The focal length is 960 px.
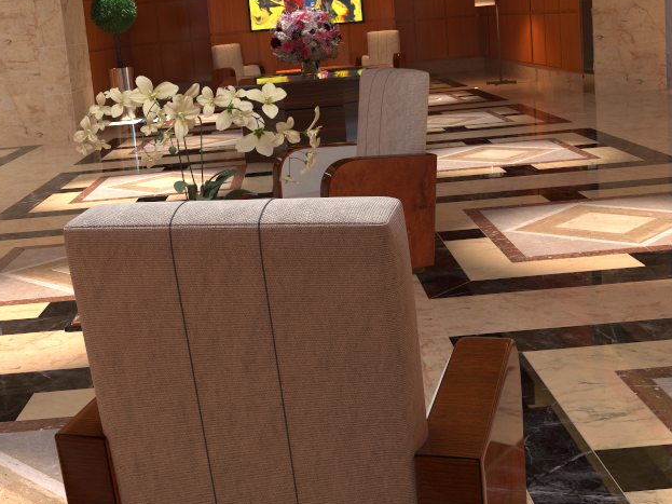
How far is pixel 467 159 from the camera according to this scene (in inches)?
312

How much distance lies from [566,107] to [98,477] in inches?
399

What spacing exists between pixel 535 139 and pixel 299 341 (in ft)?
24.9

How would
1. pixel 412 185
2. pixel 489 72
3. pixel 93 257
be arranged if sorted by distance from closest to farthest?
1. pixel 93 257
2. pixel 412 185
3. pixel 489 72

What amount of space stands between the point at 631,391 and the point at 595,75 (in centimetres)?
974

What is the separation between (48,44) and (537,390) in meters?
10.0

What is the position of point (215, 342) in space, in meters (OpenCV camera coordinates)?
(-0.19, 0.14, 1.50)

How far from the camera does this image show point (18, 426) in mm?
3156

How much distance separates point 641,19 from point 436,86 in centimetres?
419

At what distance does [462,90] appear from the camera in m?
14.6

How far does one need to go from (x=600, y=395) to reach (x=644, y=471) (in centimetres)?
51

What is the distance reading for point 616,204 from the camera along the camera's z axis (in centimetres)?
578

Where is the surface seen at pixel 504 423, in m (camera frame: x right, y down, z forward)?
(0.29, 0.30, 1.71)

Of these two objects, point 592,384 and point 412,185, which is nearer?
point 592,384

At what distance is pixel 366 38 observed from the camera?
650 inches

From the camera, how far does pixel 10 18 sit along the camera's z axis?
1161 cm

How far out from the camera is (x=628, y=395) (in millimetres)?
3065

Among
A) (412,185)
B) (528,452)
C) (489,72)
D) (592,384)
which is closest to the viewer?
(528,452)

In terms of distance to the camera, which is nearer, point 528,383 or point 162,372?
point 162,372

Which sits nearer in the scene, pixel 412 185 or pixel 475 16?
pixel 412 185

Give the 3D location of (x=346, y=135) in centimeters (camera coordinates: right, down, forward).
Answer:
(10, -103, 841)

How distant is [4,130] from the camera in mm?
11931

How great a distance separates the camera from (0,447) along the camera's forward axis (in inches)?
118
